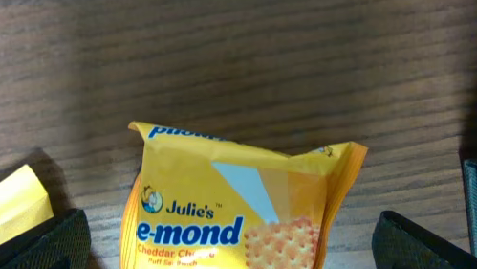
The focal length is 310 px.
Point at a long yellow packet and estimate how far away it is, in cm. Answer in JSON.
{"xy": [233, 203], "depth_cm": 9.6}
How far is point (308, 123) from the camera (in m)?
0.118
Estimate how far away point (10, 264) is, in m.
0.063
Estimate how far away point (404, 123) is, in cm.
11.8
